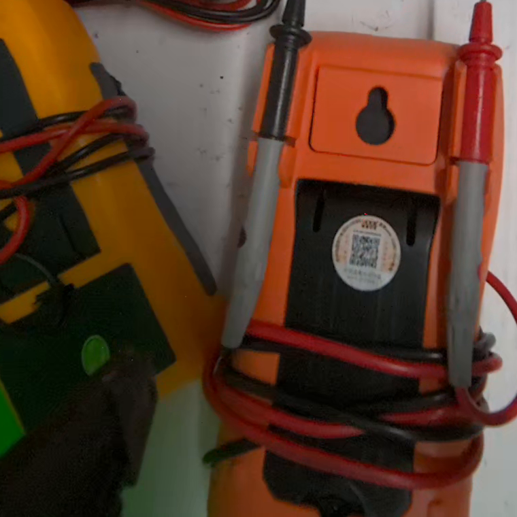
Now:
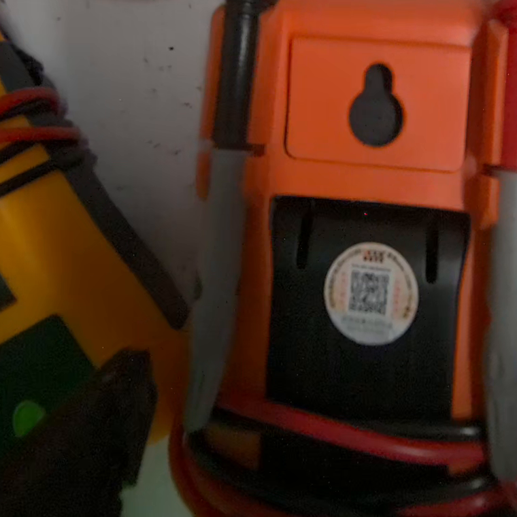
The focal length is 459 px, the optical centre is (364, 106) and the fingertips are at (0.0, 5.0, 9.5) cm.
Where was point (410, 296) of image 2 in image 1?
[394, 255]
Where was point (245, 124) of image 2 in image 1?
[284, 123]
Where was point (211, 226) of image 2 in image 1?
[254, 195]
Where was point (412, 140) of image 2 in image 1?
[400, 141]
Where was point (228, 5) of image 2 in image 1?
[277, 42]
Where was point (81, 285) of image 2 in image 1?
[147, 245]
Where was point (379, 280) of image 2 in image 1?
[373, 242]
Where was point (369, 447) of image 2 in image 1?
[361, 361]
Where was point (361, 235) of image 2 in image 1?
[360, 209]
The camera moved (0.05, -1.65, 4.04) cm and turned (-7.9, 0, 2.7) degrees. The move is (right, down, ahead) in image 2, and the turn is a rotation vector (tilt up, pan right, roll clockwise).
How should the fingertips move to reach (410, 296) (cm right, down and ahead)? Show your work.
Same point in image 1: (394, 255)
Lens distortion: small
Corrected for the turn = (394, 255) rotated by (7.9, 0, -2.7) degrees = (398, 186)
Parallax in y = 186 − 296 = -110 px
Pixels from centre = 186 − 106 = 80 px
Depth = (focal length × move down − pixels from centre × move ahead) ÷ parallax = (459 × (-1.65) − 80 × 4.04) ÷ (-110) = (-757.35 − 323.2) ÷ (-110) = -1080.55 ÷ (-110) = 9.8 cm
Right of the camera ≈ 1.0 cm
Down from the camera ≈ 3.8 cm
Offset = (right, down, depth) − fingertips = (1.0, 3.8, 9.8) − (0.0, 5.0, 9.5) = (1.0, -1.2, 0.3) cm
Would closing now pinch that exact spot? maybe
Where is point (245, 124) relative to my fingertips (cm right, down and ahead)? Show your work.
Same point in image 1: (284, 123)
Lens distortion: small
Corrected for the turn = (284, 123) rotated by (7.9, 0, -2.7) degrees = (283, 63)
Parallax in y = 63 − 124 = -61 px
Pixels from centre = 63 − 106 = -43 px
Depth = (focal length × move down − pixels from centre × move ahead) ÷ parallax = (459 × (-1.65) − (-43) × 4.04) ÷ (-61) = (-757.35 − (-173.72)) ÷ (-61) = -583.63 ÷ (-61) = 9.6 cm
Right of the camera = (x − centre x) × depth ÷ focal length = (245 − 364) × 9.6 ÷ 459 = -2.5 cm
Down from the camera = (y − centre y) × depth ÷ focal length = (124 − 106) × 9.6 ÷ 459 = 0.4 cm
Offset = (right, down, depth) − fingertips = (-2.5, 0.4, 9.6) − (0.0, 5.0, 9.5) = (-2.5, -4.6, 0.1) cm
Would closing now pinch that exact spot? no
